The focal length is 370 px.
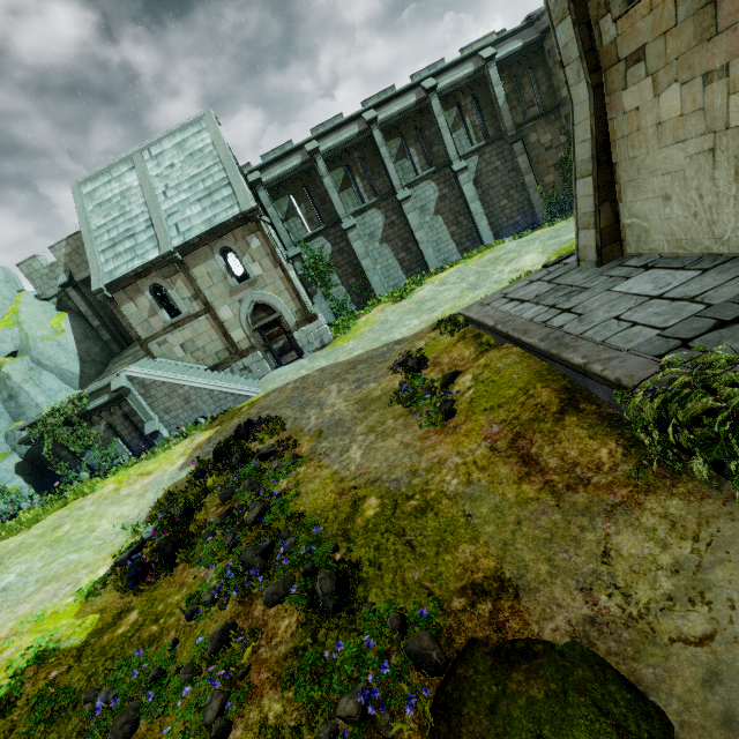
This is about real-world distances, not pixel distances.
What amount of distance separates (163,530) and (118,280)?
14055mm

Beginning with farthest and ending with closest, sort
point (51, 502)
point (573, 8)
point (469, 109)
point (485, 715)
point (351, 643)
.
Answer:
1. point (469, 109)
2. point (51, 502)
3. point (573, 8)
4. point (351, 643)
5. point (485, 715)

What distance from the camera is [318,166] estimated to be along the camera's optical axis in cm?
2131

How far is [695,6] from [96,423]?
22899 mm

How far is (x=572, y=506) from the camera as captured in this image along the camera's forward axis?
4.82 metres

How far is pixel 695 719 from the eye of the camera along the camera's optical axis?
9.01 feet

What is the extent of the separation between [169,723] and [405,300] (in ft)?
59.3

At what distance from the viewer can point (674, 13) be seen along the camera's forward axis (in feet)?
19.1

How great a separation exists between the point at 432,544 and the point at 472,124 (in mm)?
24346

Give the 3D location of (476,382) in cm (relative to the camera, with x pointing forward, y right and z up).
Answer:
(806, 233, -29)

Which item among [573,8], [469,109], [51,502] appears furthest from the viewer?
[469,109]

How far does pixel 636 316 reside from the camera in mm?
5977

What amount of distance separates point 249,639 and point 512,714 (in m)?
3.79

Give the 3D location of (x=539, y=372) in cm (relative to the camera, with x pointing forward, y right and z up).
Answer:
(701, 323, -5)

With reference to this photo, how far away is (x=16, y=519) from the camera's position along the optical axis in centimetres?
1377

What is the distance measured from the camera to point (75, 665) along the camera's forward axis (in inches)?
244

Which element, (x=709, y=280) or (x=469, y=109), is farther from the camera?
(x=469, y=109)

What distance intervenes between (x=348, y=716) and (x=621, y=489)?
13.1 feet

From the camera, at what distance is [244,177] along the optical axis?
21406 millimetres

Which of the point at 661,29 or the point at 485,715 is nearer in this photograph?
the point at 485,715

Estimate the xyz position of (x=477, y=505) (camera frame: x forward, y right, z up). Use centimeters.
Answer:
(562, 164, -207)

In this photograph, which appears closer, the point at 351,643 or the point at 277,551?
the point at 351,643

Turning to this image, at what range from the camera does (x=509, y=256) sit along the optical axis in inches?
684
